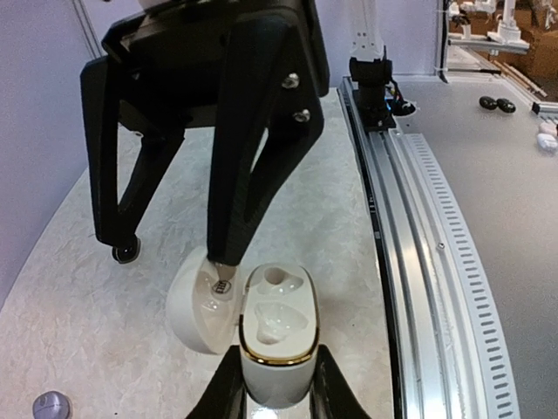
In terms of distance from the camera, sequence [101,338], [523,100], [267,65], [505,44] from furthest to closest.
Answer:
[505,44] → [523,100] → [101,338] → [267,65]

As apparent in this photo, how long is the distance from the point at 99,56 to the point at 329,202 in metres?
0.856

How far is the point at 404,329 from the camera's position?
0.292 m

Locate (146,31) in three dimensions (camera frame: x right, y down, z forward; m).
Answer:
(-0.052, -0.069, 0.096)

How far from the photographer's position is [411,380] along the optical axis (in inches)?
9.85

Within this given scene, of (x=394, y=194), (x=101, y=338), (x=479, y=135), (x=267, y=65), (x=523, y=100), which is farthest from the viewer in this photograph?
(x=523, y=100)

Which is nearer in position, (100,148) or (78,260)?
(100,148)

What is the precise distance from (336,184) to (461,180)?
0.714 feet

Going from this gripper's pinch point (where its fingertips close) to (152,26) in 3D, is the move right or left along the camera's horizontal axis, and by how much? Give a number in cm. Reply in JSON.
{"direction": "left", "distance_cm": 5.0}

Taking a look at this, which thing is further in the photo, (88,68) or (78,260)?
(78,260)

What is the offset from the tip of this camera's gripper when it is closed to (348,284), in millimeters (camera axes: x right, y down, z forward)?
(88, 44, 257)

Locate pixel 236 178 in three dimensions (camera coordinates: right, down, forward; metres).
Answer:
(-0.012, -0.008, 0.085)

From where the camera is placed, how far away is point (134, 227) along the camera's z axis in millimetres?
120

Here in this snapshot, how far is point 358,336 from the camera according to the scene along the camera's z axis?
0.983 ft

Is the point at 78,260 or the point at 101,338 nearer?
the point at 101,338

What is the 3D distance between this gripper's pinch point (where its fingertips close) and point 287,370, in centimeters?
2.9

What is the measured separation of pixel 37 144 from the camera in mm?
562

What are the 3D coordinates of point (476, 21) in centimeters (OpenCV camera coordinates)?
(86.5, -79.7, 91.2)

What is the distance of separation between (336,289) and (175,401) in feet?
0.773

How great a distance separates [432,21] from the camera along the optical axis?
62.8 cm

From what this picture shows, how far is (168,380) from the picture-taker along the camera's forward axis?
0.295 meters

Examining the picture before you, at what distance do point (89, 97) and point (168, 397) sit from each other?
32.5 centimetres

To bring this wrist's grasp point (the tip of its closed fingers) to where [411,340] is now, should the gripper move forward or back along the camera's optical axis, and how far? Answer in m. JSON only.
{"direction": "forward", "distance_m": 0.190}

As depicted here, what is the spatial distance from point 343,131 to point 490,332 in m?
0.460

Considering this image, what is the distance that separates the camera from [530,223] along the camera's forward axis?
1.117ft

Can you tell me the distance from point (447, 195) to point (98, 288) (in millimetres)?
581

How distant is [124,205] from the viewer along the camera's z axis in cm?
11.6
